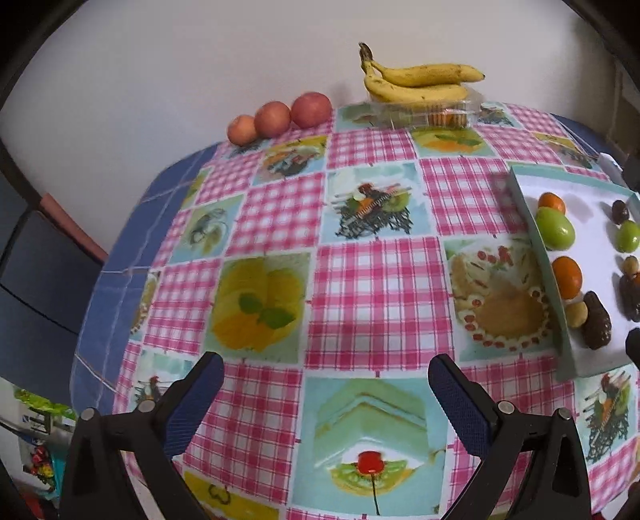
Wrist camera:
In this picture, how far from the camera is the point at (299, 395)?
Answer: around 18.5cm
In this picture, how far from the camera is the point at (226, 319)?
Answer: around 24.2cm
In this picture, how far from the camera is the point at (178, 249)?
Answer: around 33.1cm
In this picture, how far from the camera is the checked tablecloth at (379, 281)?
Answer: around 21.4cm
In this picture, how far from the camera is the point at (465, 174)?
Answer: around 24.0cm
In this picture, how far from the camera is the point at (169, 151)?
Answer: around 53.1cm
